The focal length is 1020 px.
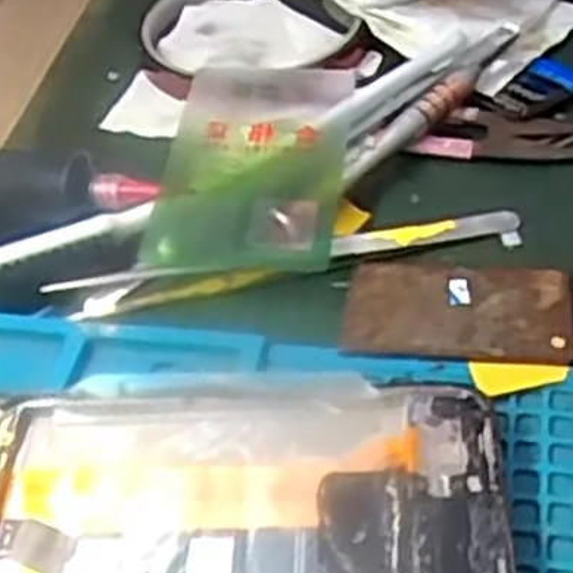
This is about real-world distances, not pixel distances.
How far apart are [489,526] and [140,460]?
8.1cm

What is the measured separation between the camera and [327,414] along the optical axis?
246mm

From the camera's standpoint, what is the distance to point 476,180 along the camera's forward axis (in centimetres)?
31.4

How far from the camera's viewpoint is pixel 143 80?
373 millimetres

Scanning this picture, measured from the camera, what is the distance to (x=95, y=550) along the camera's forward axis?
23.0 centimetres

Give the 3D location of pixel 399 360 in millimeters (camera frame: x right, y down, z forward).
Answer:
(29, 19, 263)

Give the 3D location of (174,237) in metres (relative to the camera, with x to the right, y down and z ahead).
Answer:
(-0.032, -0.014, 0.297)

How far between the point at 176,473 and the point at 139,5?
229mm

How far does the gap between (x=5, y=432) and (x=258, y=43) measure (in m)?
0.191

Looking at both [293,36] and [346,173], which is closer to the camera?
[346,173]

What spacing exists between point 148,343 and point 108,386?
0.027 metres

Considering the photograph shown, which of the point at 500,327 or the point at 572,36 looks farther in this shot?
the point at 572,36

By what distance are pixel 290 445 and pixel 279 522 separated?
2.0cm

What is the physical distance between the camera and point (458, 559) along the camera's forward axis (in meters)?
0.215

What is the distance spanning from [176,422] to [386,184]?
0.364ft

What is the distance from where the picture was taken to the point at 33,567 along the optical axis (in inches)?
9.01

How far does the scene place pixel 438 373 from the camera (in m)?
0.261

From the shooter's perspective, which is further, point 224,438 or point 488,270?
point 488,270

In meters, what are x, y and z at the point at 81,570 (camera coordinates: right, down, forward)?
(-0.043, 0.060, 0.227)

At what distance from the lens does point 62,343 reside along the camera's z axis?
0.280 metres

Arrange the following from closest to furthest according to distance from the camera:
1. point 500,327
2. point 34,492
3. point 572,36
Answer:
point 34,492, point 500,327, point 572,36

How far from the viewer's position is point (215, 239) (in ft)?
0.961

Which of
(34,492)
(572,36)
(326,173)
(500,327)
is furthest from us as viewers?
(572,36)
